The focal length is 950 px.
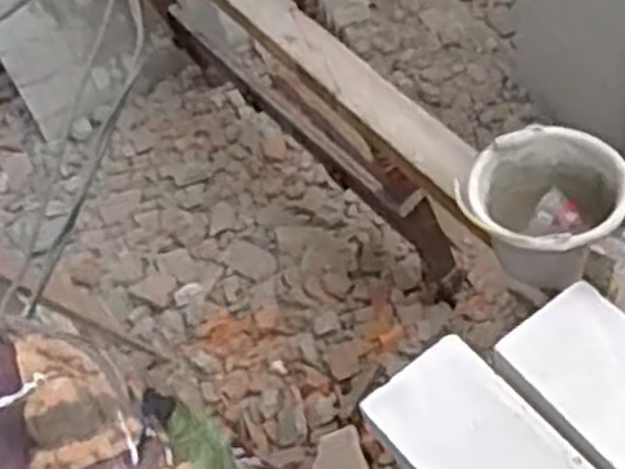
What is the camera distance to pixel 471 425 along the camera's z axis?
1500 millimetres

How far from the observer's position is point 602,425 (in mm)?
1426

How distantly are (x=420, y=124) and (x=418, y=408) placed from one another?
820 millimetres

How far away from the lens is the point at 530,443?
56.95 inches

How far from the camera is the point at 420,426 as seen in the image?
1.521 metres

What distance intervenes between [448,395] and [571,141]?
55.2 cm

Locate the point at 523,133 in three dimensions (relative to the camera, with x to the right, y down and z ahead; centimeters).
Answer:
(40.1, -18.8, 174.9)

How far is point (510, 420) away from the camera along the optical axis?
4.856ft

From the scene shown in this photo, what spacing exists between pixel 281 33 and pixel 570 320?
44.99 inches

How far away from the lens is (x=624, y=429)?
1.409 meters

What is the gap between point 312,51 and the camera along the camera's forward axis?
229.1 cm

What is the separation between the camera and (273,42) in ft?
7.541

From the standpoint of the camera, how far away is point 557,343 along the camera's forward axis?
60.05 inches

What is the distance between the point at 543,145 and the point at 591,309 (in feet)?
1.186

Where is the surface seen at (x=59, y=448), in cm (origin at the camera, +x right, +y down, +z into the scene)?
(-5.7, 4.9, 22.3)

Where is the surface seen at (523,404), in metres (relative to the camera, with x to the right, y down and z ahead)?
(0.347, 0.277, 1.489)
